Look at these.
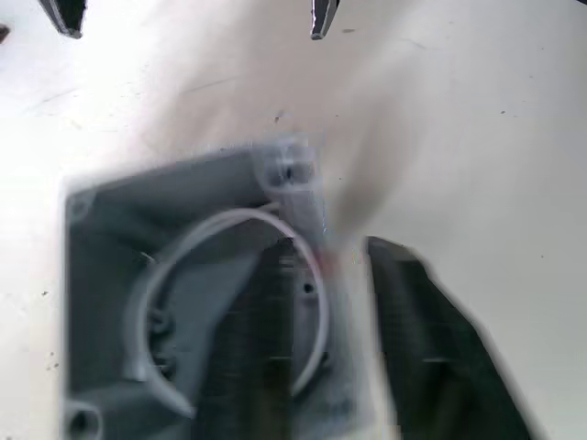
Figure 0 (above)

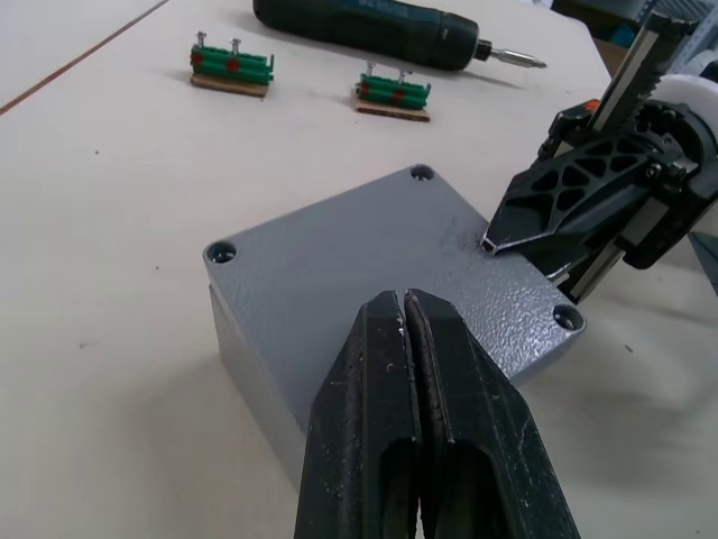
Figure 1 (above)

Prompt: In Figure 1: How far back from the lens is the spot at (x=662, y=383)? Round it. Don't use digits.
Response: Nineteen centimetres.

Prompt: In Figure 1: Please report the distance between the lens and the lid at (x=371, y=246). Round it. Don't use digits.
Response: Twelve centimetres.

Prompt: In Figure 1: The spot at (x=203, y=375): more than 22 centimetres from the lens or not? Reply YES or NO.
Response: NO.

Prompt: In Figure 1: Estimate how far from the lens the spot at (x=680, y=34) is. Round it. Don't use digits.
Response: Thirteen centimetres.

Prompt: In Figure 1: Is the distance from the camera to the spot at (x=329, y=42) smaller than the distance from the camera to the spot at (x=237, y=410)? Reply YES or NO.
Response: NO.

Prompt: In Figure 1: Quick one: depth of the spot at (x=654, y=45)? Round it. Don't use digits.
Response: Fourteen centimetres.

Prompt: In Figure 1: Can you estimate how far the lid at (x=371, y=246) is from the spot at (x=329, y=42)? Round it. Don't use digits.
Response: Twenty-seven centimetres.

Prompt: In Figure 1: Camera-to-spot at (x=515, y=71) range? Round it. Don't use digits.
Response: Thirty-nine centimetres.

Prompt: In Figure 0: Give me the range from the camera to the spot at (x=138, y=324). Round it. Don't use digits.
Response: Ten centimetres.

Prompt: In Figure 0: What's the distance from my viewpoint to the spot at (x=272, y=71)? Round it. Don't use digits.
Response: Sixteen centimetres.

